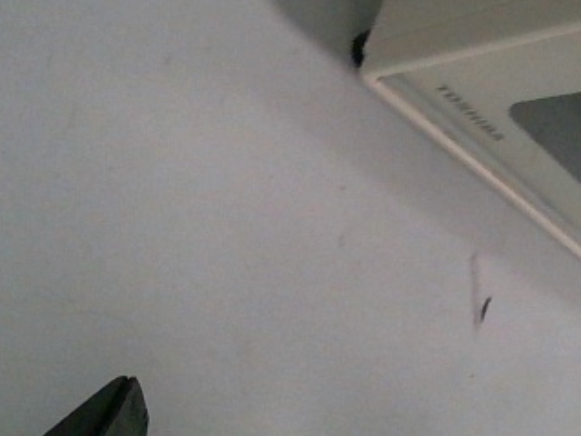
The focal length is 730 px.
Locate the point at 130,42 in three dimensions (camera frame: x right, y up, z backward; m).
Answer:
(-0.055, 0.061, -0.259)

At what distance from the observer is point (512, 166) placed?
0.294 m

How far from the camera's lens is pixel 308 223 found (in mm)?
292

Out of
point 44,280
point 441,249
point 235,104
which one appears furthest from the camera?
point 441,249

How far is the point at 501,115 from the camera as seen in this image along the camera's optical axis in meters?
0.260

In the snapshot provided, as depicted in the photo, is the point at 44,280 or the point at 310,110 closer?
the point at 44,280

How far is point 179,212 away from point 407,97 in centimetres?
9.5

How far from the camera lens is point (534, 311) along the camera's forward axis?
0.376 m

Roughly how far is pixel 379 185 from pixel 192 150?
0.086 meters

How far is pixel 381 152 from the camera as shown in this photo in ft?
1.036

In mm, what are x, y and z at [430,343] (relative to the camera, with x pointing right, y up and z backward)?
(64, -58, -328)

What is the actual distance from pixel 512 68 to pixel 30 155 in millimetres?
156

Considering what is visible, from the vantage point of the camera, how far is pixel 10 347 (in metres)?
0.233

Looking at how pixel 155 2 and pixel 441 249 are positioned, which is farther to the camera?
pixel 441 249

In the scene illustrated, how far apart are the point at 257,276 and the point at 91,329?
0.209 feet

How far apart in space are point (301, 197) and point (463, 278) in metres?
0.100

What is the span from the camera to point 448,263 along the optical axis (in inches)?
13.23

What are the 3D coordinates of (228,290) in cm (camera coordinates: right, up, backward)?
(-2.2, -2.7, -27.2)

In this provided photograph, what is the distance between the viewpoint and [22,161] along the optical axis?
0.779ft

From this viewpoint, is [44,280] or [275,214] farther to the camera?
[275,214]

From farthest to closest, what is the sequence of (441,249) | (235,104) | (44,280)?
(441,249) > (235,104) > (44,280)

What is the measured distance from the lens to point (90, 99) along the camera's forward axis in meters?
0.251

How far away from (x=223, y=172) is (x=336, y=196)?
0.166 feet
